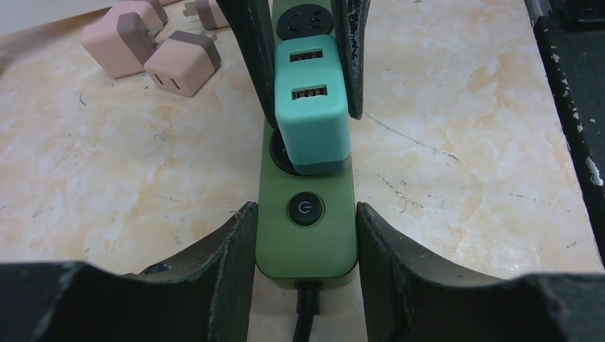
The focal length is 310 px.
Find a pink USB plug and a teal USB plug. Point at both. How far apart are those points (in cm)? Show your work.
Pink USB plug: pixel (183, 63), depth ≈ 23.0 cm
Teal USB plug: pixel (312, 106), depth ≈ 10.5 cm
Difference across the image ≈ 11.1 cm
Depth difference = 23.0 - 10.5 = 12.5 cm
Total distance = √(difference across the image² + depth difference²) = √(11.1² + 12.5²) = 16.7 cm
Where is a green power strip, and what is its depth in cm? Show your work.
Location: (307, 249)
Edge pixels: (258, 203), (354, 208)
Apparent span = √((354 - 258)² + (208 - 203)²) = 96 px
True span ≈ 4.4 cm
Depth = focal length × true span / apparent span = 310 × 4.4 / 96 = 14.2 cm
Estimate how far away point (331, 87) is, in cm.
10.7
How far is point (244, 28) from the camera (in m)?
0.102
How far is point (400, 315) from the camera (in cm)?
7.2
